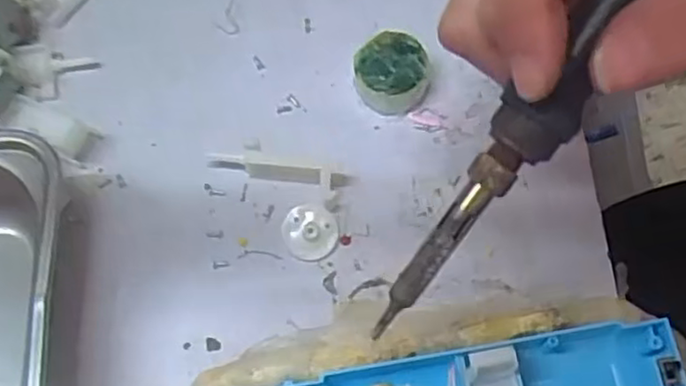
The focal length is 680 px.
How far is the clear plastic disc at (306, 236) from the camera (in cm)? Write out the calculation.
Endpoints: (310, 203), (310, 262)
Real size ≈ 2.4 cm
Size in the image = 262 − 203 = 59 px
Depth = focal length × real size / size in the image = 680 × 2.4 / 59 = 27.7 cm
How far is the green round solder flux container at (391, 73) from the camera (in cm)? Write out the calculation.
Endpoints: (391, 29), (391, 116)
Real size ≈ 3.8 cm
Size in the image = 116 − 29 = 87 px
Depth = focal length × real size / size in the image = 680 × 3.8 / 87 = 29.7 cm
